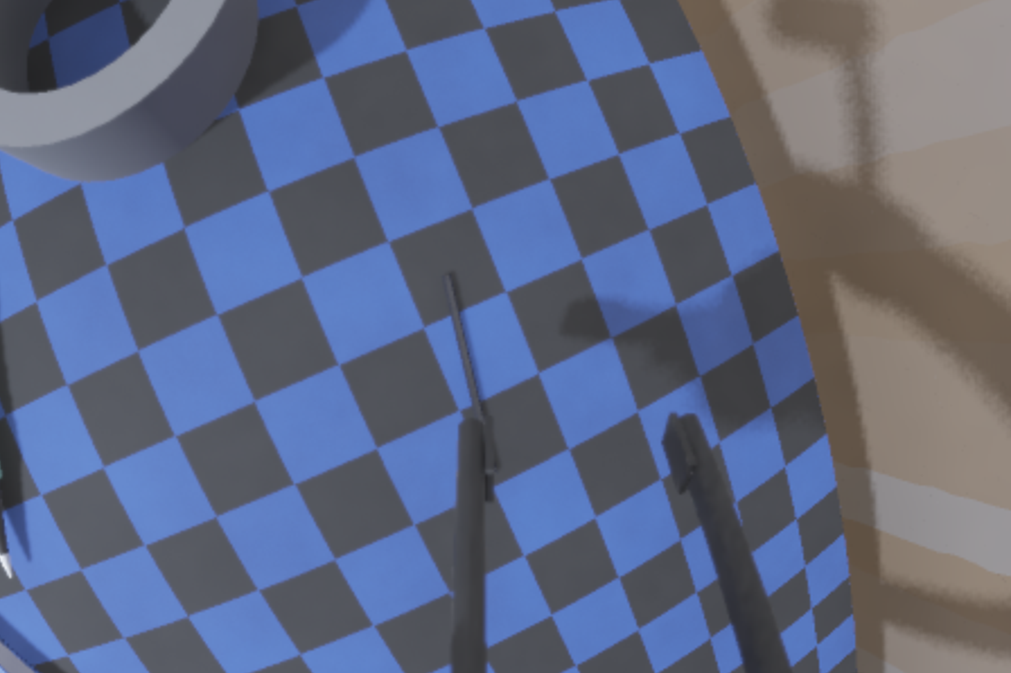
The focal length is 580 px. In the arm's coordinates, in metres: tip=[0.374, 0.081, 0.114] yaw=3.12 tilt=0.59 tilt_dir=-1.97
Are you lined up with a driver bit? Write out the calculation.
Driver bit: pixel (463, 351)
Spot straight below the gripper: (515, 397)
Offset right in the image ~ -0.018 m
Offset up in the image ~ 0.017 m
Image right, in the arm's axes = (cos(yaw), sin(yaw)) = (cos(3.12), sin(3.12)) = (-1.000, 0.022)
Image up, in the arm's axes = (-sin(yaw), cos(yaw)) = (-0.022, -1.000)
Move = offset right * image right + offset up * image up = -0.018 * (-1.000, 0.022) + 0.017 * (-0.022, -1.000) = (0.018, -0.017) m
New position = tip + move = (0.374, 0.081) + (0.018, -0.017) = (0.392, 0.064) m
Length of the move = sqrt(0.018**2 + (-0.017)**2) = 0.025 m
Lined up (within 0.02 m)? 0.025 >= 0.02, so no
